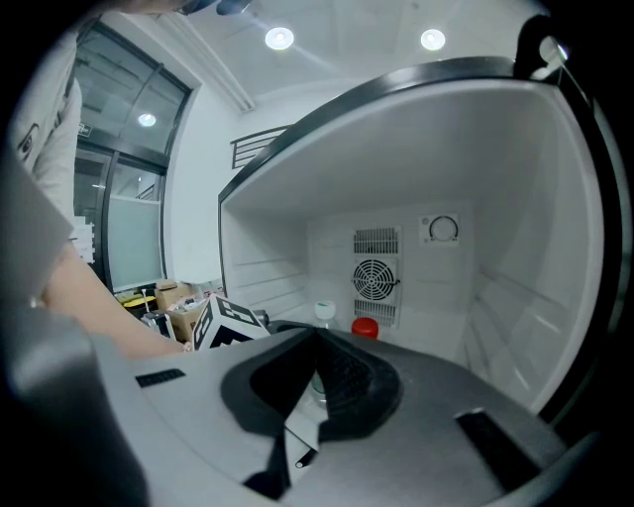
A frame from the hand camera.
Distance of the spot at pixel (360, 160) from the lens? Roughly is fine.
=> Maybe 11 centimetres.
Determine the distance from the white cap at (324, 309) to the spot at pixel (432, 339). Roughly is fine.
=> I'd say 21 centimetres.
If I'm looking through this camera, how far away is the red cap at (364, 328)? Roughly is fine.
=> The red cap at (364, 328) sits about 16 centimetres away.
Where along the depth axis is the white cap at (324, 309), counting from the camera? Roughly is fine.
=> About 22 centimetres from the camera.
